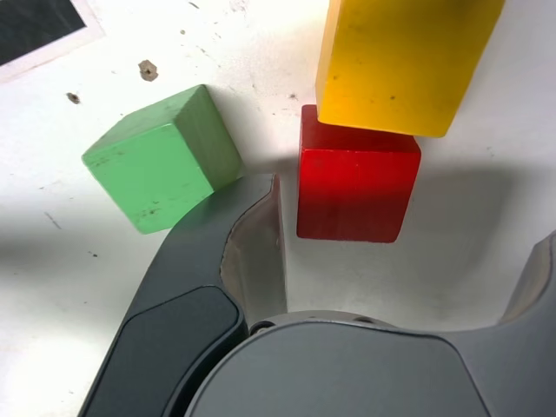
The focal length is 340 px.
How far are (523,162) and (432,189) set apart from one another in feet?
0.13

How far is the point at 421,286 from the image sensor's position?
20.5 cm

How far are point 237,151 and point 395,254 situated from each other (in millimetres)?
106

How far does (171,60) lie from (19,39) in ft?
0.20

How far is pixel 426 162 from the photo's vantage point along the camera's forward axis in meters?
0.15

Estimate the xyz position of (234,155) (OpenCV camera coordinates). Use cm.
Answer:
(-1.8, -2.4, 15.1)

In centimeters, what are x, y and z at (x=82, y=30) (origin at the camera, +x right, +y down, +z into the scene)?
(-7.5, -7.0, 13.1)

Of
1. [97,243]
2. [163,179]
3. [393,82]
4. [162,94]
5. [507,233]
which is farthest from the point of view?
[97,243]

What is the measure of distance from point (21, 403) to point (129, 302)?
0.830 ft

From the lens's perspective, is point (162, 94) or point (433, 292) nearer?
point (162, 94)

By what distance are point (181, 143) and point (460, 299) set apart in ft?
0.64

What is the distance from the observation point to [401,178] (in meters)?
0.12

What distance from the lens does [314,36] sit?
126 millimetres

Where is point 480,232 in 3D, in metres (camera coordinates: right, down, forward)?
(0.108, 0.012, 0.177)

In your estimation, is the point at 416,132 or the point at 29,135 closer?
the point at 416,132

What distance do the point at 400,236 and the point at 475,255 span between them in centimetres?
4.5

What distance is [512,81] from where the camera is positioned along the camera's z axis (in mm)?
131

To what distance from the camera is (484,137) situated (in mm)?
146

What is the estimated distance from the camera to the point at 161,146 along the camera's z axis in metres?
0.11

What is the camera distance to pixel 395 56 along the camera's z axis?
0.09 m

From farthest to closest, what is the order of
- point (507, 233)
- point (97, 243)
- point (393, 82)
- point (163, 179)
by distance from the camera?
point (97, 243), point (507, 233), point (163, 179), point (393, 82)

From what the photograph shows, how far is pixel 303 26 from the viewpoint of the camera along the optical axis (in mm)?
125

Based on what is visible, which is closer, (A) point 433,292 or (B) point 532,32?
(B) point 532,32
